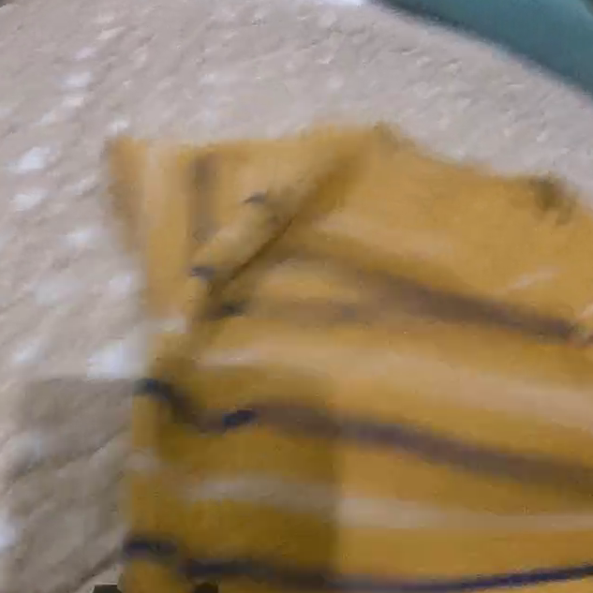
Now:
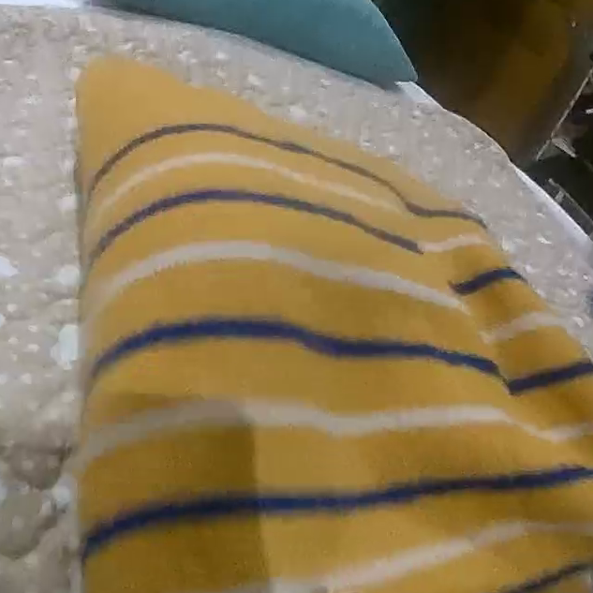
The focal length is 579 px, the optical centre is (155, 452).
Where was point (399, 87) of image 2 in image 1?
out of view
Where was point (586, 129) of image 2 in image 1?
out of view
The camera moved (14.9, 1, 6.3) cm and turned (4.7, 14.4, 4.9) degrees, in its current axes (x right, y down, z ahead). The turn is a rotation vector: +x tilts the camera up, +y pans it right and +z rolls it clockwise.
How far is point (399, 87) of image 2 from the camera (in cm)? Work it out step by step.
Same point in image 1: out of view, so can't triangulate
Depth by eye ≈ 60.0 cm
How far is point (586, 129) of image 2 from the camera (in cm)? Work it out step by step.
Same point in image 1: out of view, so can't triangulate
Depth by eye ≈ 149.6 cm
